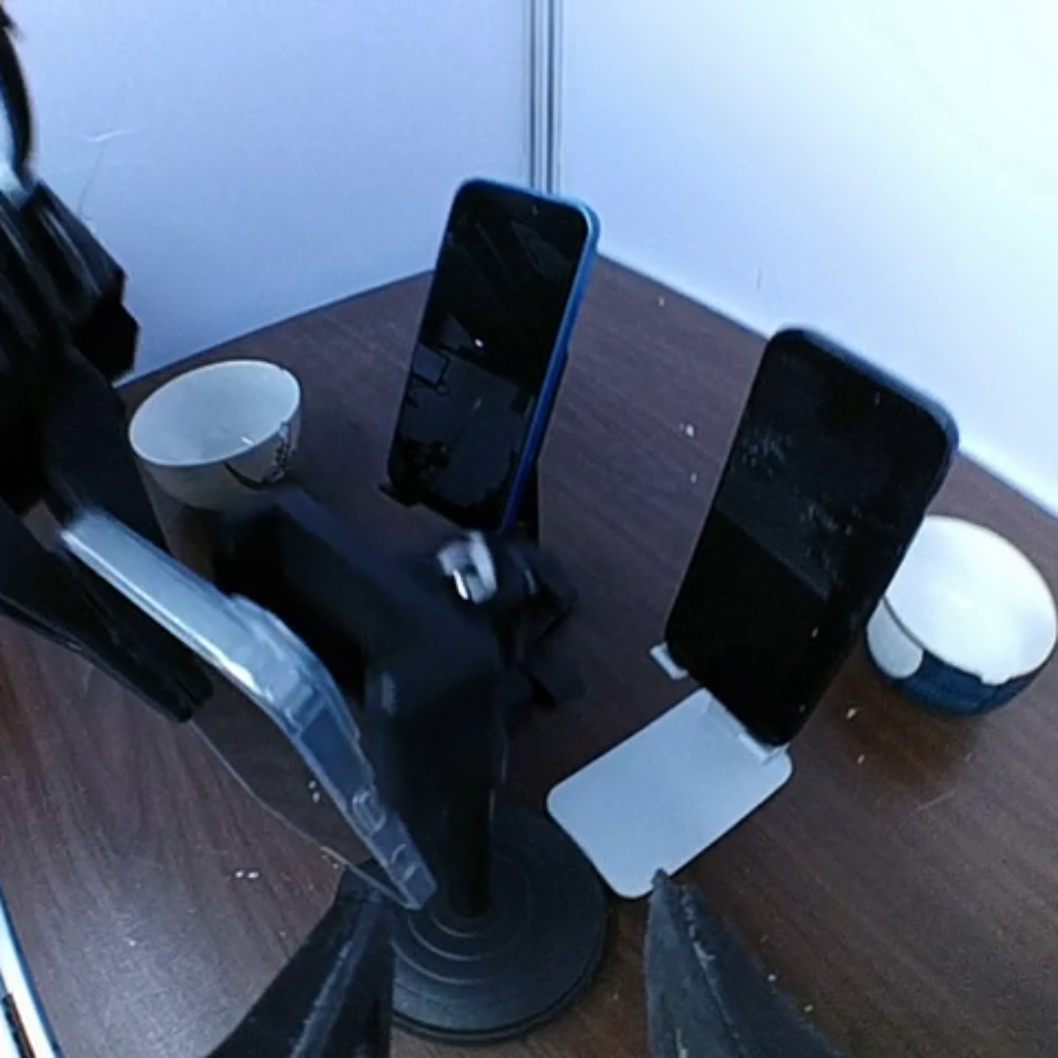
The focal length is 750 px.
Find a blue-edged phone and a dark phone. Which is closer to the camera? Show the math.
Blue-edged phone: at (519, 247), depth: about 28.5 cm
Dark phone: at (840, 452), depth: about 21.8 cm
Compare the depths: 21.8 < 28.5
Closer to the camera: dark phone
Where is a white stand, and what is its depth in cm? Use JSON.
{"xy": [688, 776], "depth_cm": 33.2}
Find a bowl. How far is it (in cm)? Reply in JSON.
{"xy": [964, 629], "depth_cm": 37.4}
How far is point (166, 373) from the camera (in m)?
0.629
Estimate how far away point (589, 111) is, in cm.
73.5
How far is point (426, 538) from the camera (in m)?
0.461
